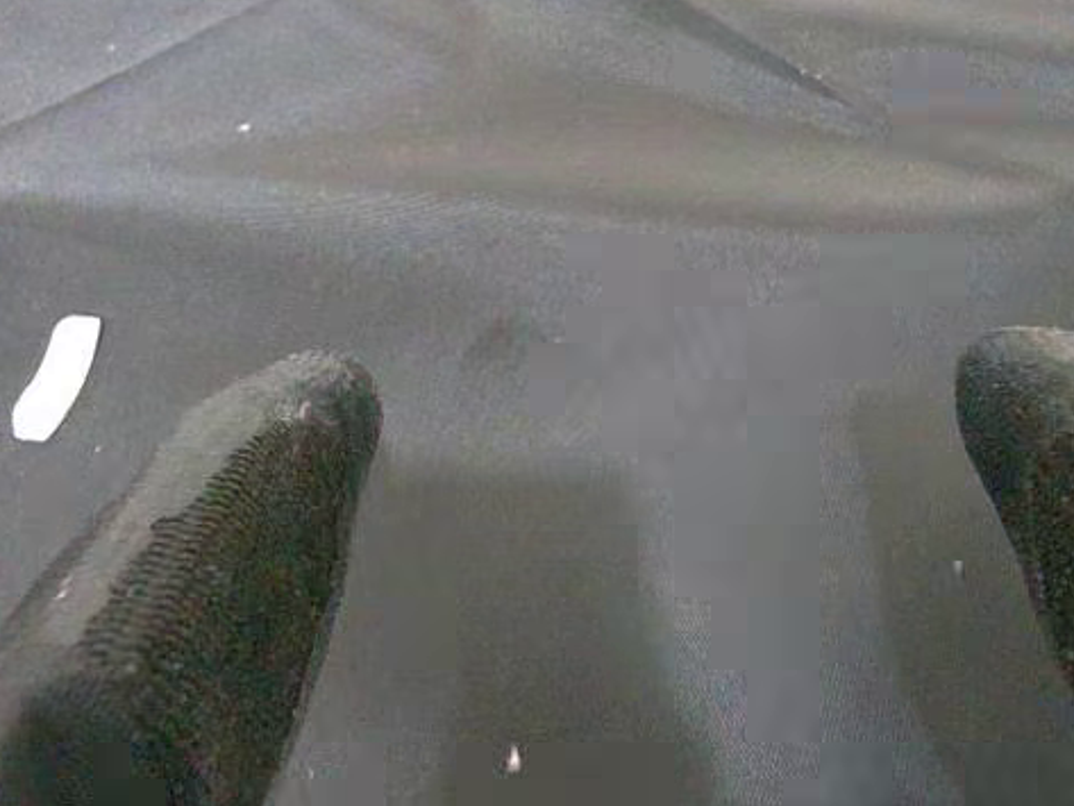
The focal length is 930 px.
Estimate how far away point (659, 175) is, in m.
0.167
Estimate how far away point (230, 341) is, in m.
0.156
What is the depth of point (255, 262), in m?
0.161
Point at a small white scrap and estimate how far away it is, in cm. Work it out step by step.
Position in the image: (53, 389)
Endpoints: (26, 439), (90, 316)
Apparent size = √((90 - 26)² + (439 - 316)²) = 139 px
Real size ≈ 2.3 cm
Distance from the camera = focal length × real size / apparent size = 930 × 2.3 / 139 = 15.4 cm
